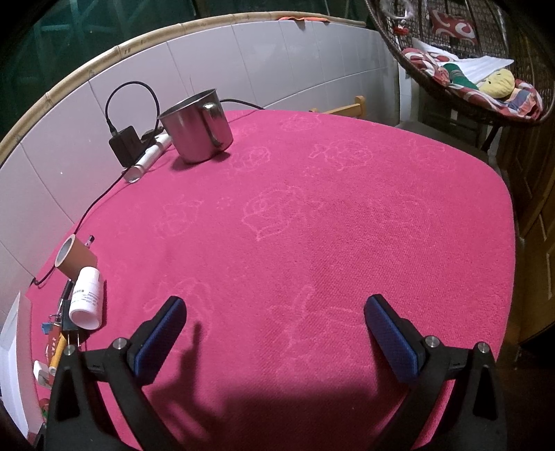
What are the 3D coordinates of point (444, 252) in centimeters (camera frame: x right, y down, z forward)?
(12.2, 1.3, 11.8)

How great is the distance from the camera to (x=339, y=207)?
0.554ft

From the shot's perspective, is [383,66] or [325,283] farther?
[383,66]

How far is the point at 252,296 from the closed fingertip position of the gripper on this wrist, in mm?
19

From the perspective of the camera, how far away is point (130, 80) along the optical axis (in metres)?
0.283

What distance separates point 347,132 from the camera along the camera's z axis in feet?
0.819

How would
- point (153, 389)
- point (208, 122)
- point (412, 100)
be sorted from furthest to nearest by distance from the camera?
point (412, 100) > point (208, 122) > point (153, 389)

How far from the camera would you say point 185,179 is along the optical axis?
0.866 ft

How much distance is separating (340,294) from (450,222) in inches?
4.43

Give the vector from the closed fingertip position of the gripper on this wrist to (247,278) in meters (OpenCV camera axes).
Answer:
(-0.021, -0.006, 0.018)

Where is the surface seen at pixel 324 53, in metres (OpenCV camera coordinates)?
(0.203, -0.750, 0.637)

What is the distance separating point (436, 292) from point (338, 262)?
0.072 m

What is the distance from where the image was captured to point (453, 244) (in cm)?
12.0

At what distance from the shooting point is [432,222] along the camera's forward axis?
5.38 inches

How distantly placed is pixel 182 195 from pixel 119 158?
7.66 inches

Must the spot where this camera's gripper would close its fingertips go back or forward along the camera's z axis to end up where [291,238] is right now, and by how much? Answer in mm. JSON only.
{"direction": "forward", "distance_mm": 31}

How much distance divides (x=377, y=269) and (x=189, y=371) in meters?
0.140

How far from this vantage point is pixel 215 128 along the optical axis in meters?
0.262

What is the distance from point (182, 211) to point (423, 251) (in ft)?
0.752

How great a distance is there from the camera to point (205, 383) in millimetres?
103

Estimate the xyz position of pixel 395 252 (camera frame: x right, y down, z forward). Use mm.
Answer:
(83, 13, 131)

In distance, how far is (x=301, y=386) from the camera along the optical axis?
9.3cm

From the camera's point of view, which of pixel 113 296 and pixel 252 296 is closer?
pixel 252 296

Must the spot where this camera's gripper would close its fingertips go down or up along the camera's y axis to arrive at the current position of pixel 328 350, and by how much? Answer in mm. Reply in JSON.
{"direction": "down", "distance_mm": 28}

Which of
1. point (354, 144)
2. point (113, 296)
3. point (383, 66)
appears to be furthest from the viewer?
point (383, 66)

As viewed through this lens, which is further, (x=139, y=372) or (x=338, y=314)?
(x=338, y=314)

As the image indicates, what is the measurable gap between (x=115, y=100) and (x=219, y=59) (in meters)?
0.282
